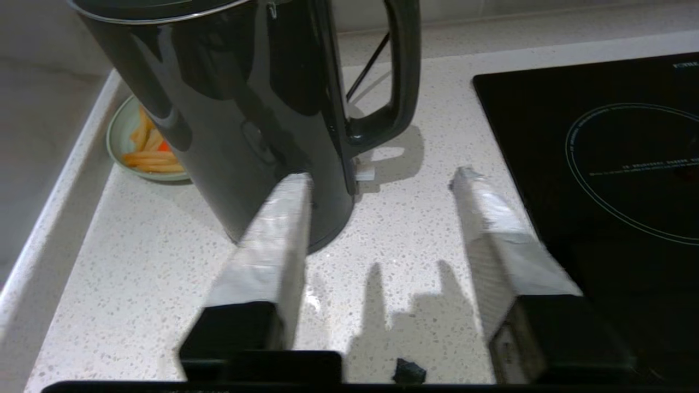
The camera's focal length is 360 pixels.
1. how far away is pixel x=431, y=164 from the camera in this shot
approximately 0.408 metres
2. Seen from the camera, which is farther off, pixel x=442, y=244 or pixel x=516, y=109?
pixel x=516, y=109
3. Range to pixel x=427, y=76?
approximately 0.493 metres
4. depth check: pixel x=15, y=283 vs pixel x=120, y=59, which is farther
pixel x=15, y=283
5. Tell me the distance from the camera to pixel x=250, y=84.
approximately 0.183 metres
6. What is the distance between pixel x=427, y=76 and pixel x=431, y=164, measured point to point?
approximately 0.158 metres
